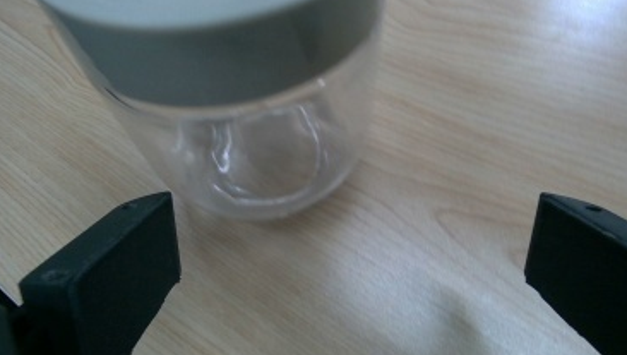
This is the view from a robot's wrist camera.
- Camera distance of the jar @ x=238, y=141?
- 15.9 cm
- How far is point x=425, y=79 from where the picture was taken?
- 17.3 cm
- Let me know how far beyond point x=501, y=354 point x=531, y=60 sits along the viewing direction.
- 6.6 cm
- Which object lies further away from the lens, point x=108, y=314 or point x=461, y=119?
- Point x=461, y=119
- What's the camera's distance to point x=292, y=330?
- 11.8 cm
